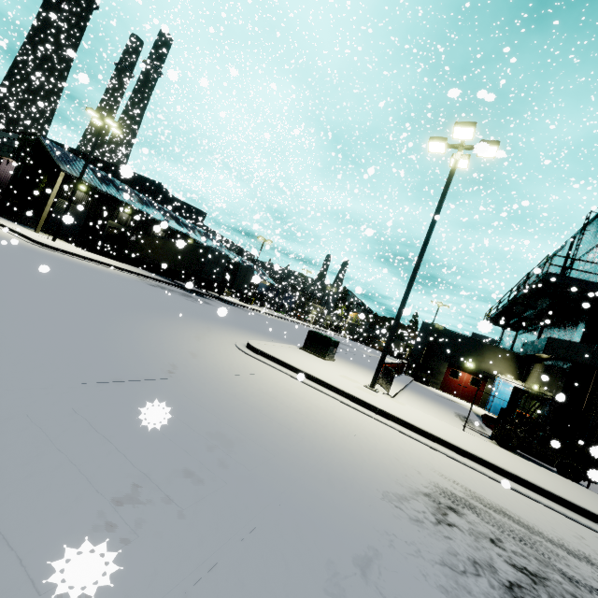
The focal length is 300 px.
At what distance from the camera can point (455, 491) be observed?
17.5 feet

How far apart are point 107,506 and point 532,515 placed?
23.4 feet

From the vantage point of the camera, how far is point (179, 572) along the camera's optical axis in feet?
6.69

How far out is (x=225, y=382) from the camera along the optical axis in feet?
20.8

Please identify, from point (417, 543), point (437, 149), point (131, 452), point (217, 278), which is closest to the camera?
point (131, 452)

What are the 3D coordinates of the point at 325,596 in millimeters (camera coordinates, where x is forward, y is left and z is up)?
(2283, -203, -2273)

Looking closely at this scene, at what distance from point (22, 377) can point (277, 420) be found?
3.64 metres

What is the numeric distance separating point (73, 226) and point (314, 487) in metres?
37.3

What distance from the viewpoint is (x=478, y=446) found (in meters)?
8.52

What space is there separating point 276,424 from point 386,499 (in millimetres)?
2006

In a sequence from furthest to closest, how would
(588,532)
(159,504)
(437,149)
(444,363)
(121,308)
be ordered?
(444,363) > (437,149) > (121,308) > (588,532) > (159,504)

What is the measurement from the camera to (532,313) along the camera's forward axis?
2180cm

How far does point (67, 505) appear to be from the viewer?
7.26ft

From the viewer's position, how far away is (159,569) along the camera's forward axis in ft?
6.59

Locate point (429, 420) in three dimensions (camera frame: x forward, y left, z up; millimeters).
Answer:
(9375, -4087, -3823)

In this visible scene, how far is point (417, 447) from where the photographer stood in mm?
7062

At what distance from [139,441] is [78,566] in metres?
2.63

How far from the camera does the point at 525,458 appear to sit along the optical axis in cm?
1025

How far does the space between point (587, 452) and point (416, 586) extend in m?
10.1

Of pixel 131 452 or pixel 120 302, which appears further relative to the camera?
pixel 120 302

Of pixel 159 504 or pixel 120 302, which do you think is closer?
pixel 159 504

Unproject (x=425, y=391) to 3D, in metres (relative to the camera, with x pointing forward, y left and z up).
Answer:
(20.03, -8.48, -6.17)

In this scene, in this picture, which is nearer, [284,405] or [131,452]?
[131,452]
